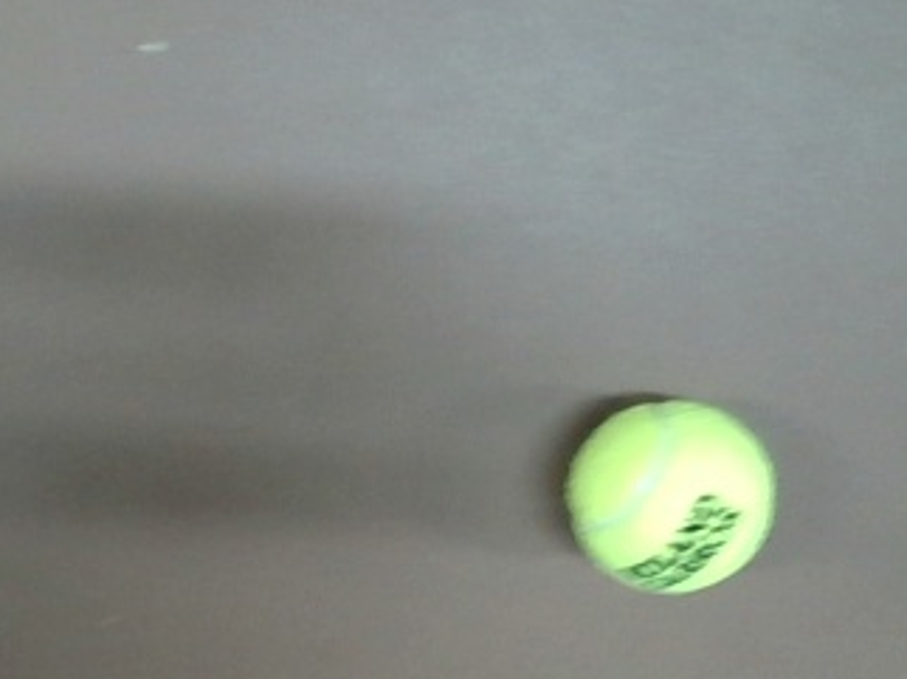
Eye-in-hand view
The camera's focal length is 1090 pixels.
Would a 3 centimetres slot accommodate the tennis ball widthwise? True or false? false
